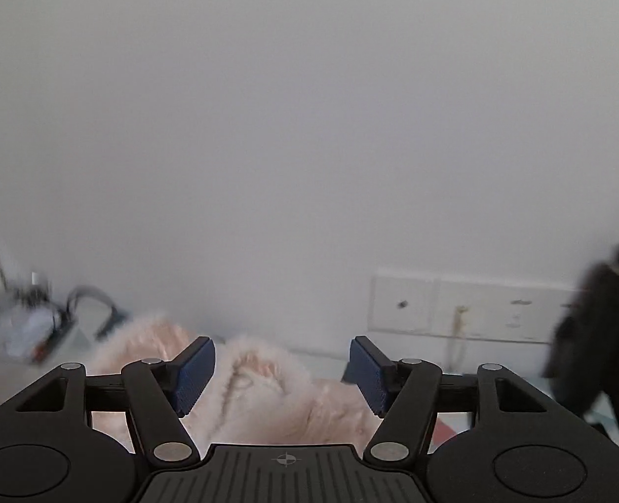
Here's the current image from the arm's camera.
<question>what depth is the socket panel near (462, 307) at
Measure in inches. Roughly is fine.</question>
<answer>The socket panel near (462, 307) sits about 18 in away.</answer>
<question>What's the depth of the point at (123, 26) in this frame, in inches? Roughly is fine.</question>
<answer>Around 15 in.</answer>
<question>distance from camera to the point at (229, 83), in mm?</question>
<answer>It's 394 mm away.</answer>
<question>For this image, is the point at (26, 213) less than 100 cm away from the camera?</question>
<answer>yes</answer>
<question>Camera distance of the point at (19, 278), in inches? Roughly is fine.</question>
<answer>The point at (19, 278) sits about 26 in away.</answer>
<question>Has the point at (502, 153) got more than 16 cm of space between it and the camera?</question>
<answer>yes</answer>
